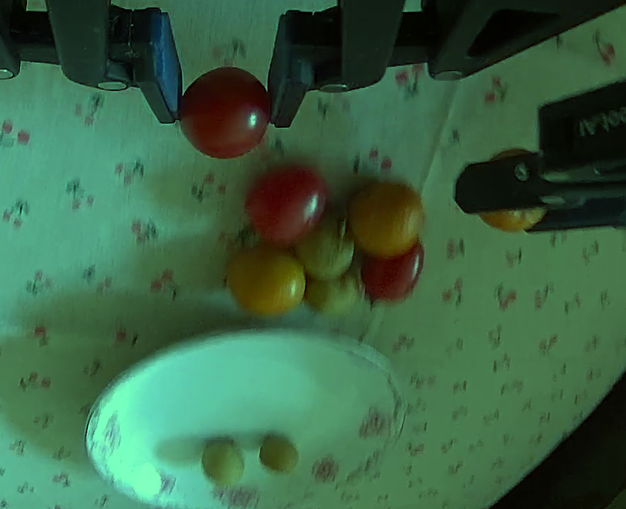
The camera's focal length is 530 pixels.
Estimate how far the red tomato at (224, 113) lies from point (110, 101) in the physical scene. ~9.1 centimeters.
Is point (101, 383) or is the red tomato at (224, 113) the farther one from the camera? Point (101, 383).
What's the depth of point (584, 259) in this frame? ~30.6 centimeters.
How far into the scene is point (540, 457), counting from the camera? ~45.2 centimeters.
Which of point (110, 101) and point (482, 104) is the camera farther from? Point (482, 104).
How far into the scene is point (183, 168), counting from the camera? ~22.1 centimeters.
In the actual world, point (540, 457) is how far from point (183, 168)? ~43.1 centimeters.
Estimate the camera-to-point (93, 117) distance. ~19.8 centimeters.
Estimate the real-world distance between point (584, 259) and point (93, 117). ~29.0 centimeters.
